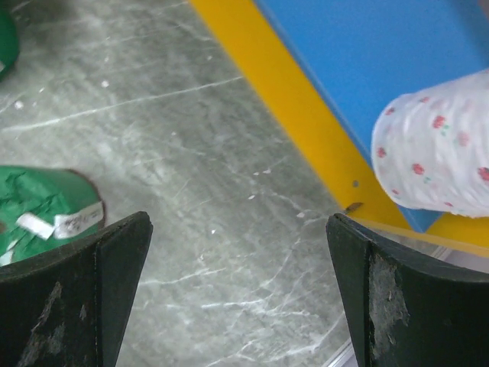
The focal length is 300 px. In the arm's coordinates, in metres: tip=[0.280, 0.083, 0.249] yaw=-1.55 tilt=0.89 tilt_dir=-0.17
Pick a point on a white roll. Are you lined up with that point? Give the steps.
White roll: pixel (430, 139)
Spot straight below the gripper: (204, 191)
Error right in the image ≈ 0.143 m
Error up in the image ≈ 0.046 m
Image right, in the arm's axes = (cos(yaw), sin(yaw)) = (cos(-1.55), sin(-1.55)) = (0.021, -1.000)
Image up, in the arm's axes = (-sin(yaw), cos(yaw)) = (1.000, 0.021)
Move = error right × image right + error up × image up = 0.143 × (0.021, -1.000) + 0.046 × (1.000, 0.021) = (0.049, -0.142) m
Goal = tip + move = (0.280, 0.083) + (0.049, -0.142) = (0.329, -0.059) m
Distance to move = √(0.049² + (-0.142)²) = 0.150 m
Lined up (within 0.02 m)? 0.150 ≥ 0.02, so no
